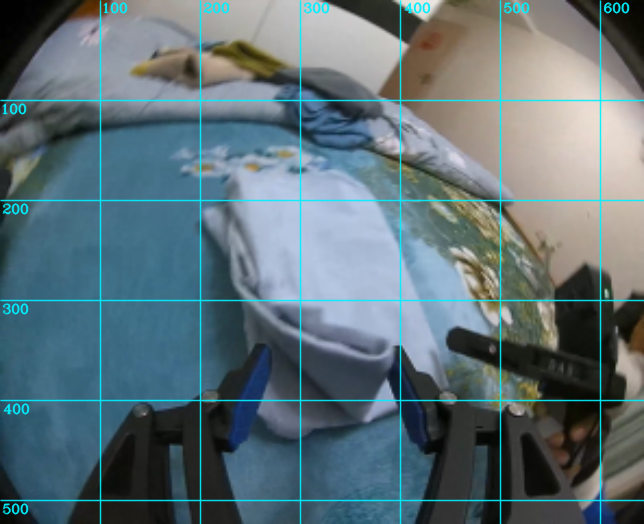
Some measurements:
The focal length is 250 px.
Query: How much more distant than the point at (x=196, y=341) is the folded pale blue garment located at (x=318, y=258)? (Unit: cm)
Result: The gap is 4.4 cm.
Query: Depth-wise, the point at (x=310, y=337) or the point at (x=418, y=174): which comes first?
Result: That's the point at (x=310, y=337).
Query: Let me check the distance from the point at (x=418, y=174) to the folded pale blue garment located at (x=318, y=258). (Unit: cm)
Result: ~48.4 cm
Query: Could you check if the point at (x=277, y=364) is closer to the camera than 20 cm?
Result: yes
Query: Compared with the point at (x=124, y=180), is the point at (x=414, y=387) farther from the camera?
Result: no
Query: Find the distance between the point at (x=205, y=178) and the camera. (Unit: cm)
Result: It's about 24.7 cm away.
